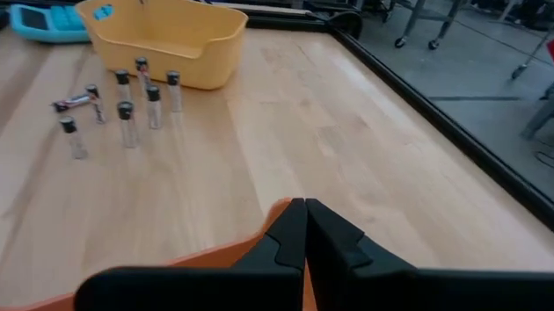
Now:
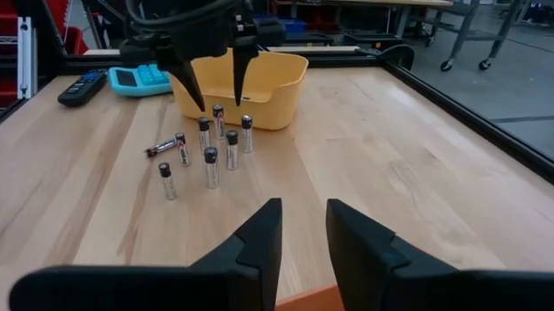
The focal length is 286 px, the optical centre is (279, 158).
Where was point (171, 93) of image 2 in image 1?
[91, 41]
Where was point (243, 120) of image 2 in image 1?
[168, 76]
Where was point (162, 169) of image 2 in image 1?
[64, 124]
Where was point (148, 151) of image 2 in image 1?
[55, 105]
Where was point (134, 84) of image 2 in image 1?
[45, 27]
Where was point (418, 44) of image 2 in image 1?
[375, 18]
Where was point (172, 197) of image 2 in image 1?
[80, 156]
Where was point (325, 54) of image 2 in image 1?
[273, 15]
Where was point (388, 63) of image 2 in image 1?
[335, 30]
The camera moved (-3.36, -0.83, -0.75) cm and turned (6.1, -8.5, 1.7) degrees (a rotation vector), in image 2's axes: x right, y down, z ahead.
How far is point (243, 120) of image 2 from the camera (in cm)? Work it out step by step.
Match in image 1: (168, 76)
Lens distortion: small
With the camera's turn undone = (168, 76) rotated by (-6.1, 8.5, -1.7) degrees = (215, 113)
Parallax in x = 215 - 243 = -28 px
Pixels from centre = 215 - 279 = -64 px
Depth = (focal length * move right - pixels from centre * move ahead) / parallax = (286 * (-3.36) - (-64) * (-0.75)) / (-28) = (-960.96 - 48) / (-28) = -1008.96 / (-28) = 36.0 cm
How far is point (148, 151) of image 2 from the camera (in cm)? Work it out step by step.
Match in image 1: (55, 105)
Lens distortion: small
With the camera's turn undone = (55, 105) rotated by (-6.1, 8.5, -1.7) degrees = (118, 145)
Parallax in x = 118 - 148 = -30 px
Pixels from centre = 118 - 279 = -161 px
Depth = (focal length * move right - pixels from centre * move ahead) / parallax = (286 * (-3.36) - (-161) * (-0.75)) / (-30) = (-960.96 - 120.75) / (-30) = -1081.71 / (-30) = 36.1 cm
